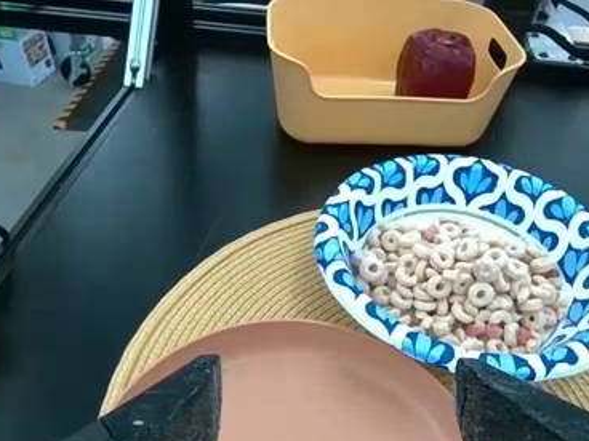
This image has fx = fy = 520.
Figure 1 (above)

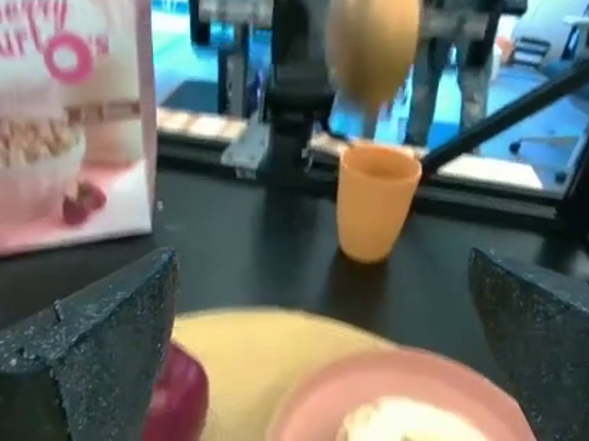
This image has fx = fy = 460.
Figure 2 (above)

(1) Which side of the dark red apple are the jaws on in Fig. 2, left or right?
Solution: Right
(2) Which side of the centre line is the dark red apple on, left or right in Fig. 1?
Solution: Right
